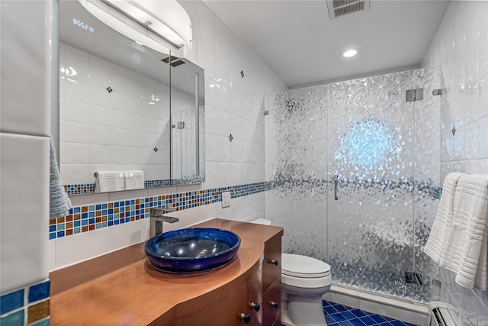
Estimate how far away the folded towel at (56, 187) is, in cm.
50.4
